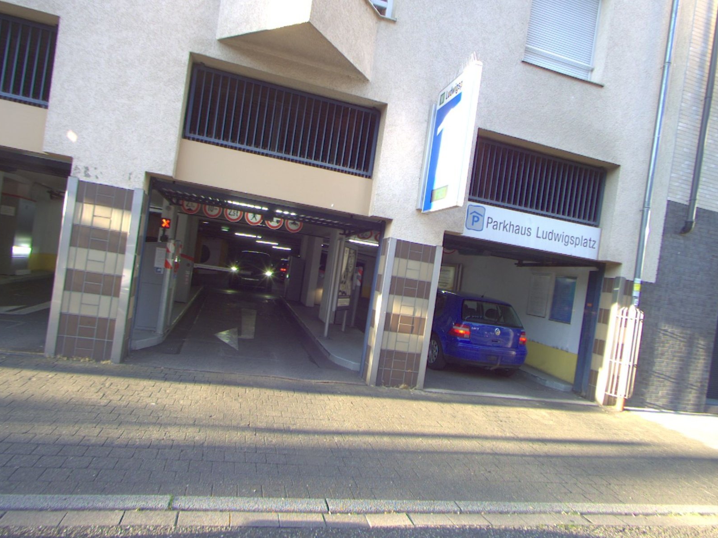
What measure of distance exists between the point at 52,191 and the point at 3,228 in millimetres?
2614

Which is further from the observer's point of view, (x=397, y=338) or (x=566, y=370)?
(x=566, y=370)

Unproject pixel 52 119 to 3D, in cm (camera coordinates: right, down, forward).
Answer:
(-351, -164, 503)

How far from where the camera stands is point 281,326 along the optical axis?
10.1 meters

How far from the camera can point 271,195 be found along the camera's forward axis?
19.2 ft

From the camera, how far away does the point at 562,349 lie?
340 inches

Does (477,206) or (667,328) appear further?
(667,328)

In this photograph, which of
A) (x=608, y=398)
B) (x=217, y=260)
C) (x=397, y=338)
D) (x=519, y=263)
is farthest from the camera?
(x=217, y=260)

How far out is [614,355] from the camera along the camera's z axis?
7230 millimetres

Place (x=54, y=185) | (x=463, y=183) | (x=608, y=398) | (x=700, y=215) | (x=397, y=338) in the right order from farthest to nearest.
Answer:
(x=54, y=185) > (x=700, y=215) > (x=608, y=398) > (x=397, y=338) > (x=463, y=183)

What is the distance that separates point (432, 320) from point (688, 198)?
16.4 feet

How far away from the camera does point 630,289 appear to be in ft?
23.9

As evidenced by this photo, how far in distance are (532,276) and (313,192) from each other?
230 inches

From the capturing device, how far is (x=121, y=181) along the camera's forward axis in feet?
17.2

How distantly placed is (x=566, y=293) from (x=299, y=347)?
5.26m

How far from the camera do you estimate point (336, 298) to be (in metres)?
8.79

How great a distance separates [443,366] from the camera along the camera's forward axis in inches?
307

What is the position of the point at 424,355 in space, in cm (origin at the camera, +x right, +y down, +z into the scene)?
(94, 119, 633)

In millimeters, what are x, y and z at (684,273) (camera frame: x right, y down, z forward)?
(5479, 74, 7608)

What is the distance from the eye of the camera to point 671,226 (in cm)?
754

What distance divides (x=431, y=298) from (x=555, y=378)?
12.6 ft

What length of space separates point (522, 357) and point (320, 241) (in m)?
7.55

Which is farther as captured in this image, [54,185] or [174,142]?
[54,185]
